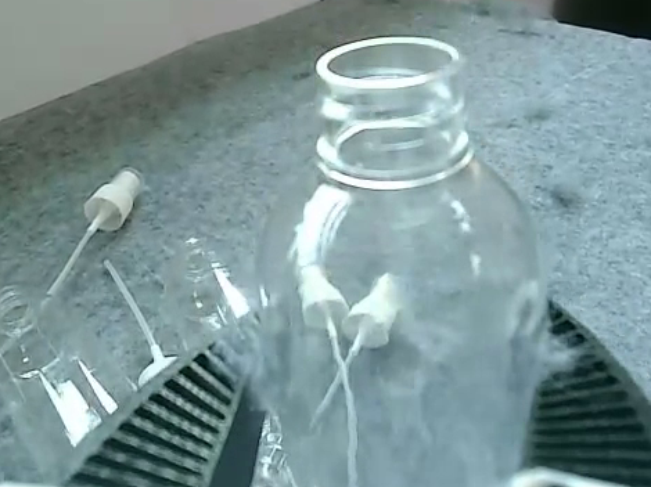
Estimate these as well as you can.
What's the distance to the surface at (556,2) from the camera position? Use a full sentence.
The scene depth at the surface at (556,2) is 117.2 cm.

The surface at (497,114) from the surface at (499,94), distance? Use a full sentence.
The actual distance between the surface at (497,114) and the surface at (499,94) is close to 3.4 cm.

Give the depth of the surface at (633,93) relative to the camera. Use a full sentence.
The scene depth at the surface at (633,93) is 48.4 cm.

